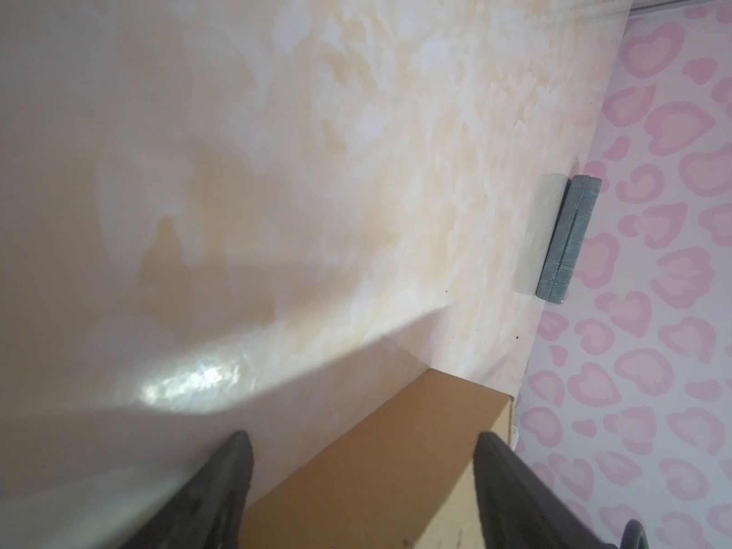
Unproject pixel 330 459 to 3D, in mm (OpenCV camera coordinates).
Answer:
(-15, 73, 129)

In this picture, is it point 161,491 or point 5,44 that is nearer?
point 5,44

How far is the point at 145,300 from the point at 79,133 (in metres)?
0.03

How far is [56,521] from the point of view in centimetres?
6.5

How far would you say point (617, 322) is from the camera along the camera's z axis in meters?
0.53

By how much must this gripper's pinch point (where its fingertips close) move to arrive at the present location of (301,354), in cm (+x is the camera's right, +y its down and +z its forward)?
(-2.0, -2.4, 1.4)

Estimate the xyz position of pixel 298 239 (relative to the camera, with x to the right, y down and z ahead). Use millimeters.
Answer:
(-21, -10, 94)

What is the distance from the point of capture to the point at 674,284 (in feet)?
1.61

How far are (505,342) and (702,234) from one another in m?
0.38

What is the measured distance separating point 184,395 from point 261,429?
3.3 centimetres

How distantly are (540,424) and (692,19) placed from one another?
657 millimetres

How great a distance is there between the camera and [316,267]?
0.10 meters

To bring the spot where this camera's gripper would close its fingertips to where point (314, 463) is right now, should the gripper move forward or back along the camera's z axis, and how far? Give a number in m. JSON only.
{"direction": "forward", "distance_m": 0.034}

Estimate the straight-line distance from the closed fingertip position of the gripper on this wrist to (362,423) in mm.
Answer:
60

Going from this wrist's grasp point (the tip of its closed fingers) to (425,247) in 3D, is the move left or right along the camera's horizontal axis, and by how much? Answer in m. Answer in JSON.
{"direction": "right", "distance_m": 0.033}

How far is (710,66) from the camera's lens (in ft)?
1.49

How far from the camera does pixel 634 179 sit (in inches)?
20.12

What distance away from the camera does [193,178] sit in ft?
0.22

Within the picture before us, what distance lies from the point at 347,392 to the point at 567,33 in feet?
1.02

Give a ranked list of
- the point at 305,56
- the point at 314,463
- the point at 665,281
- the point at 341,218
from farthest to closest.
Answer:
the point at 665,281
the point at 314,463
the point at 341,218
the point at 305,56

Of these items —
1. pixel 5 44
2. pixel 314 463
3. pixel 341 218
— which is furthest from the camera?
pixel 314 463

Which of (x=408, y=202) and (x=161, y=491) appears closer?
(x=161, y=491)

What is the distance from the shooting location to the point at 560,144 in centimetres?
33.1

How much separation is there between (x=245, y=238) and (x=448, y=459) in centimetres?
11.8

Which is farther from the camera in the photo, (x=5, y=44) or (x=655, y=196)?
(x=655, y=196)

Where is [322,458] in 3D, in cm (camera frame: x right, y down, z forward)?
(-1.9, 7.3, 13.0)

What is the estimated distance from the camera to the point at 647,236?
505mm
